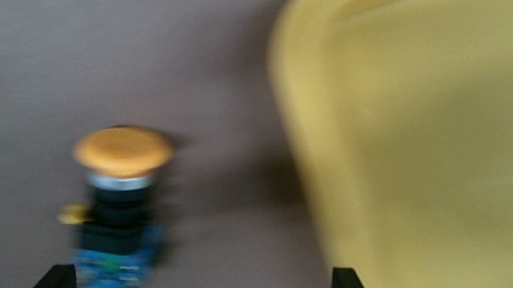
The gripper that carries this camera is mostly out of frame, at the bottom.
Is the yellow tray at (460, 130) located at the right of the gripper, in this picture? True or false?
=> True
What's the vertical misalignment between the gripper heading and the yellow tray at (460, 130), seen in the wrist cam? A rough figure will do.
=> 0.05 m up
Along the approach vector, what's the offset from the TCP to the yellow tray at (460, 130)? A rough figure will do.
=> 0.05 m
